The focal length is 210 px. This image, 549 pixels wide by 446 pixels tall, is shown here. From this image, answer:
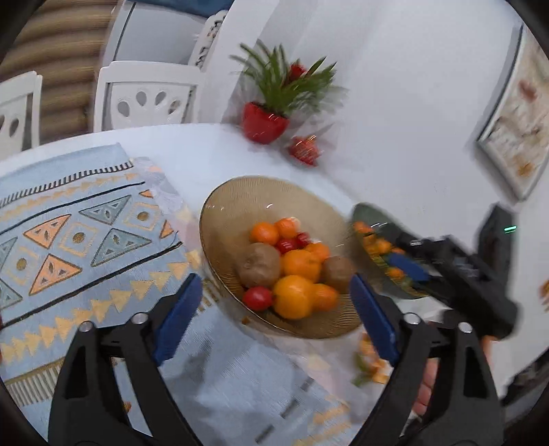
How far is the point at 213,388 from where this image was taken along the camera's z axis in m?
0.15

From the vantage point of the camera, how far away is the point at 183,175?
0.37 meters

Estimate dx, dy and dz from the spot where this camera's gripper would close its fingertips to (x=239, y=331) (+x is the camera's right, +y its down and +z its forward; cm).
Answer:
(-3.7, 8.6, 7.3)

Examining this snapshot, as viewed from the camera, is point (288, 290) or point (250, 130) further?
point (250, 130)

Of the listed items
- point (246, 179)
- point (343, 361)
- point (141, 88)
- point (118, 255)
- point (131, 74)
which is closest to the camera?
point (118, 255)

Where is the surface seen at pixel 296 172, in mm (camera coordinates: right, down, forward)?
(66, -141, 623)

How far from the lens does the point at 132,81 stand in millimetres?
399

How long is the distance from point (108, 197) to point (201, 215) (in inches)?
6.36

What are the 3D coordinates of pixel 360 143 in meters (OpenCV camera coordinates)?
(0.275, -0.245, 0.610)

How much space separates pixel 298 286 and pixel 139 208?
23.7cm

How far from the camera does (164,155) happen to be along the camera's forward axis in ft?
1.29

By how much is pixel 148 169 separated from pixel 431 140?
0.72 metres

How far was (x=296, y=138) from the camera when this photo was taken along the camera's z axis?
2.067ft

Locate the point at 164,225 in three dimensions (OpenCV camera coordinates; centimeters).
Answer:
(-14.8, 0.7, 25.9)

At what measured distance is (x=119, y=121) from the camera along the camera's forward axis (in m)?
0.44

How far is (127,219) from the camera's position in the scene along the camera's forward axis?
233mm

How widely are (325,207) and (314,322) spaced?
212 millimetres

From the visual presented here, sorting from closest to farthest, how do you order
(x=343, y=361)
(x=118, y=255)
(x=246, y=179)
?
1. (x=118, y=255)
2. (x=343, y=361)
3. (x=246, y=179)

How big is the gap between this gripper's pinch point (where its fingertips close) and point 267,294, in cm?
10.9

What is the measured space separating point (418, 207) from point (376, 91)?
38.7 centimetres

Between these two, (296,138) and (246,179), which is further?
(296,138)

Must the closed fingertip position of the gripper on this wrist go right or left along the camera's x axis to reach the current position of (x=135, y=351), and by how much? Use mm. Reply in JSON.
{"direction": "left", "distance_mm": 46}

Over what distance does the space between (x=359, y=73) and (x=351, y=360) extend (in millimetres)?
750

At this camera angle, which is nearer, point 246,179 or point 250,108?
point 246,179

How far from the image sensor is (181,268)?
22.9cm

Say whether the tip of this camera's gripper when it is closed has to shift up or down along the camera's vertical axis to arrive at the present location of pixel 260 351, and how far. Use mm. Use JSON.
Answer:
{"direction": "down", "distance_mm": 106}

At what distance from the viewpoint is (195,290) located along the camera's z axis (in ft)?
0.34
